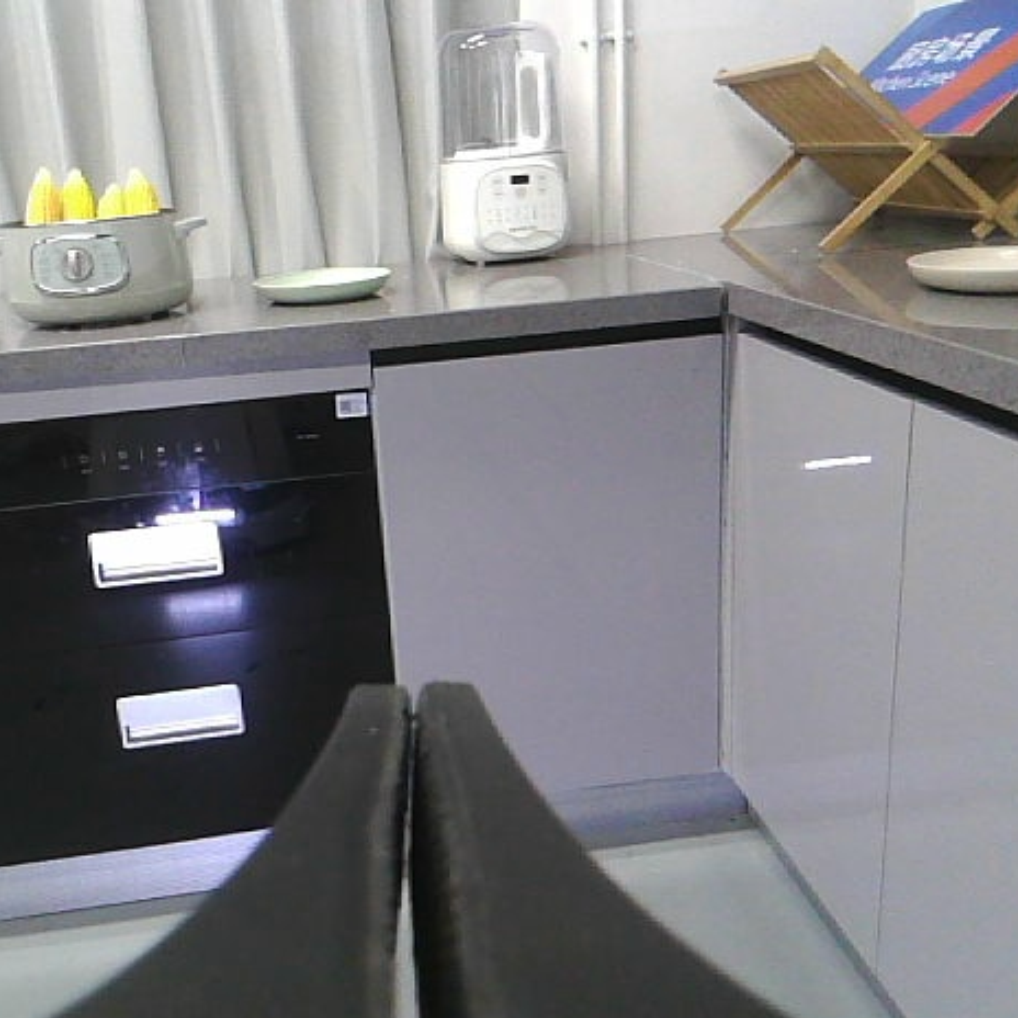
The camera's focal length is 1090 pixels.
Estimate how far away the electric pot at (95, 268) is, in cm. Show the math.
True span ≈ 23.5 cm
Edges: (6, 276), (187, 261)
Span in pixels = sqrt((187 - 6)^2 + (276 - 261)^2) = 182 px
Distance = focal length * true span / span in pixels = 1090 * 23.5 / 182 = 140.7 cm
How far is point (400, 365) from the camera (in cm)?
138.7
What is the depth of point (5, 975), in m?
1.506
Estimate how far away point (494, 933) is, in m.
0.072
